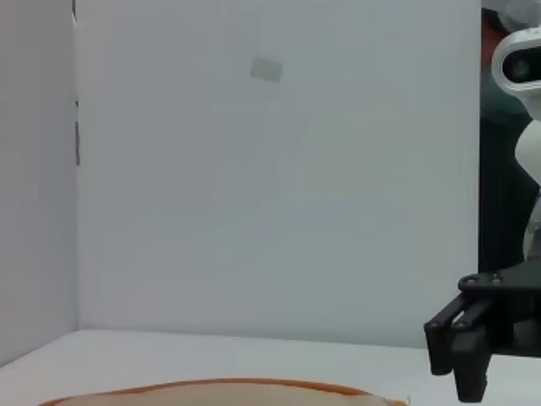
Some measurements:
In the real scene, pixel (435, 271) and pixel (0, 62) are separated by 43.5 cm, point to point.
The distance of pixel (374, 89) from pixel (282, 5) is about 11.9 cm.
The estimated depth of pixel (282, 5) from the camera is 88.2 cm.
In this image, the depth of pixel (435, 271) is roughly 87.6 cm.
